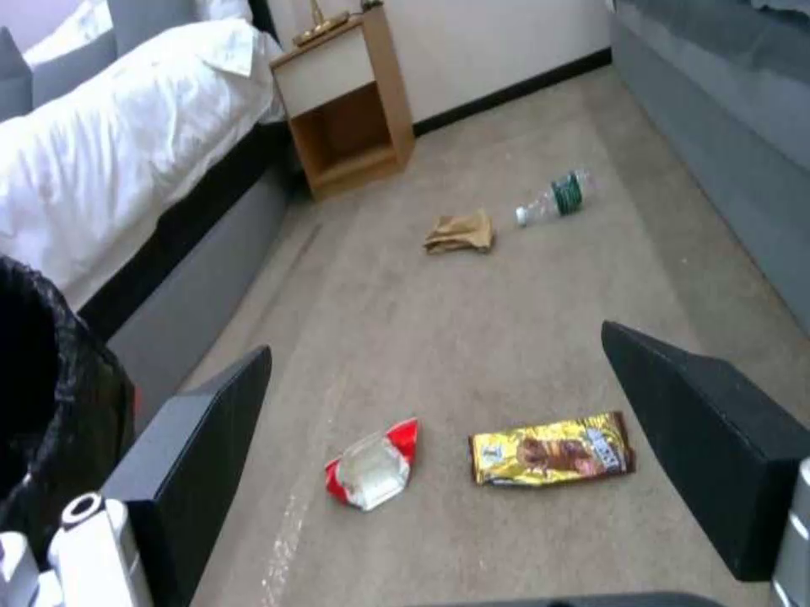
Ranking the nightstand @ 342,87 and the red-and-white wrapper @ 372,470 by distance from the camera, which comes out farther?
The nightstand, it's more distant.
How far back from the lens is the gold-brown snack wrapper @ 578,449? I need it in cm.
53.9cm from the camera.
